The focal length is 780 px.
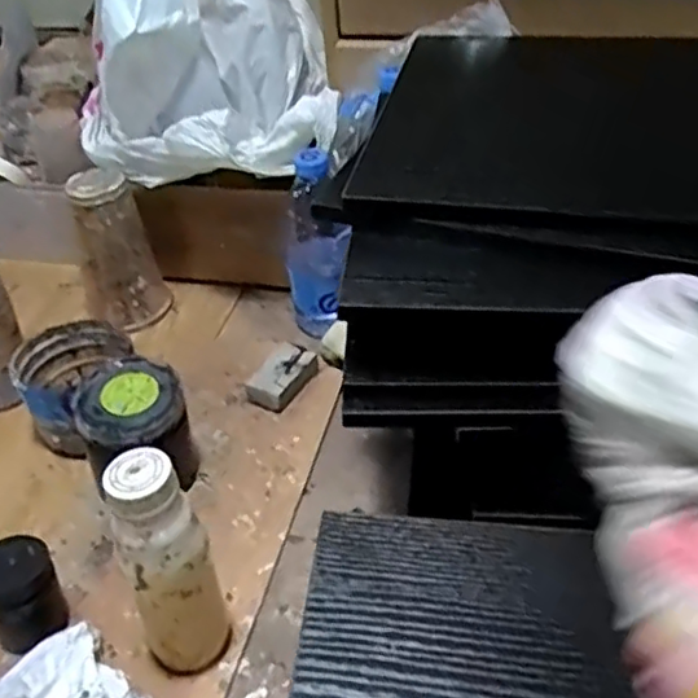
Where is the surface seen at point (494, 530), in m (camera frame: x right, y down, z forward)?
(0.073, 0.091, 0.402)

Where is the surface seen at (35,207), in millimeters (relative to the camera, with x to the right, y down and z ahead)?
(-338, -152, 820)

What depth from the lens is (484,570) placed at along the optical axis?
1.262 ft

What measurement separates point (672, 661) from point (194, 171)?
23.16 inches

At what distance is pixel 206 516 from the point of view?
618 mm

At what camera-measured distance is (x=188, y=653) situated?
0.51 meters

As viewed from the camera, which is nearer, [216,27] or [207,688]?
[207,688]

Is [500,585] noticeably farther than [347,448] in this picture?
No

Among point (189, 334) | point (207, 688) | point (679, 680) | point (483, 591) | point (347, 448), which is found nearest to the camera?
point (679, 680)

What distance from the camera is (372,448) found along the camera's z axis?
2.182ft

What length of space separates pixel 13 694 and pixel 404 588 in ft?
0.91

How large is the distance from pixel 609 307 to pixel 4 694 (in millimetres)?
431

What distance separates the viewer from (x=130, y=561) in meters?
0.46

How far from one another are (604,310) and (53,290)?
644 millimetres

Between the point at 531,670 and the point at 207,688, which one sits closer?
the point at 531,670

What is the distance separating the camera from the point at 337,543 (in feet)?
1.31

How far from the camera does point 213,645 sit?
0.52 m

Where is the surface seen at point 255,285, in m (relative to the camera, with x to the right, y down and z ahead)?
(-0.104, -0.071, 0.862)

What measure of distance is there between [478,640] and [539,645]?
0.03 meters

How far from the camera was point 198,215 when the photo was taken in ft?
2.64

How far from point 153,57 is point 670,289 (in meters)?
0.51

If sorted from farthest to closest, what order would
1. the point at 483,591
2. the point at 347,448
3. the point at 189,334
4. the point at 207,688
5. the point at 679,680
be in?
the point at 189,334 > the point at 347,448 > the point at 207,688 > the point at 483,591 > the point at 679,680

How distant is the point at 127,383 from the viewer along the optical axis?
609 mm
